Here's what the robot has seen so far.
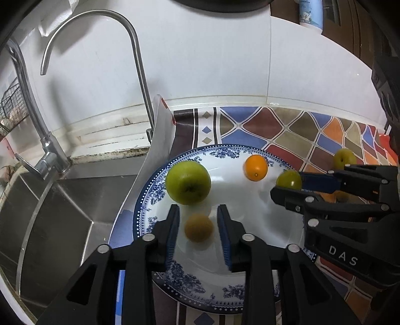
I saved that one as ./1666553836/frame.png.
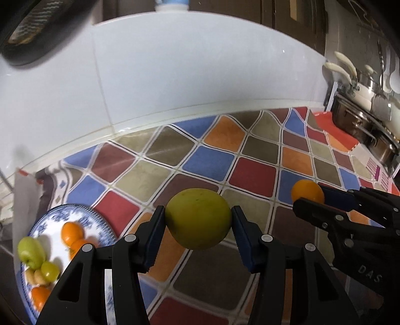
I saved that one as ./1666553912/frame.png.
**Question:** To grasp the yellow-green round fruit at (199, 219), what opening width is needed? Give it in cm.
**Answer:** Approximately 4.8 centimeters.

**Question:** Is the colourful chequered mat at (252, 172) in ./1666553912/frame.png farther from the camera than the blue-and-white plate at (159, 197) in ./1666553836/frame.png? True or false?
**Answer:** True.

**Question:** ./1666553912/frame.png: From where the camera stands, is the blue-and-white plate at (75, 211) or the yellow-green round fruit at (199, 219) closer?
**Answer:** The yellow-green round fruit.

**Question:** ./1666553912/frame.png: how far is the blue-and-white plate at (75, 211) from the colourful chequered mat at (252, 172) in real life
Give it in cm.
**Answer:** Approximately 27.8 centimeters.

